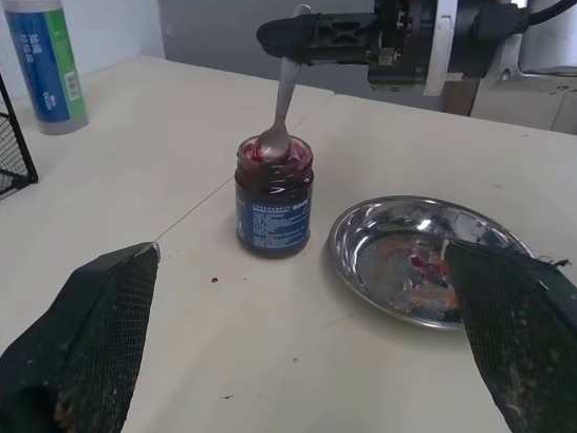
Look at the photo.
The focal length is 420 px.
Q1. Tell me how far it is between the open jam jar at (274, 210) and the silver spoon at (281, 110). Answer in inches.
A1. approx. 2.7 in

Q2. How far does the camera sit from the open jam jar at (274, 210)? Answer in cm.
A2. approx. 28.8 cm

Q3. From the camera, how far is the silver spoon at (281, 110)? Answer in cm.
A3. approx. 28.7 cm

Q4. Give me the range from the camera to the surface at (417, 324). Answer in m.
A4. approx. 0.248 m

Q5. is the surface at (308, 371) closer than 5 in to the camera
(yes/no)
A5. no

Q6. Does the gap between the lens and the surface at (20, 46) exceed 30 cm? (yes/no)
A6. yes

